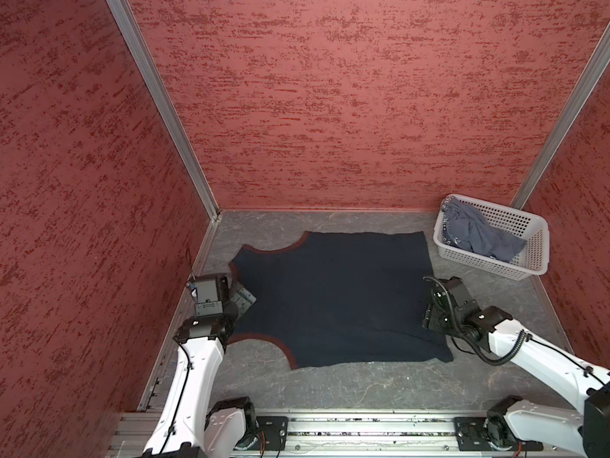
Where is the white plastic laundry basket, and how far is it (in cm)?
(493, 237), 109.3 cm
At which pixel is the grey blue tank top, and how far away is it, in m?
(463, 226), 1.037 m
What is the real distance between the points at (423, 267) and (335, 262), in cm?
30.3
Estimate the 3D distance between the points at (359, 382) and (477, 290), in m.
0.487
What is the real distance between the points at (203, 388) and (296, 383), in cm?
39.3
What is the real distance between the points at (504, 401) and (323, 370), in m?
0.442
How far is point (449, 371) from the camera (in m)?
0.855
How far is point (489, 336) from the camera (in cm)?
59.0
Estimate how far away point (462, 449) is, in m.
0.732
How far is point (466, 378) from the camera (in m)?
0.845
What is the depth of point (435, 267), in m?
1.085
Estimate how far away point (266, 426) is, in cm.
75.9
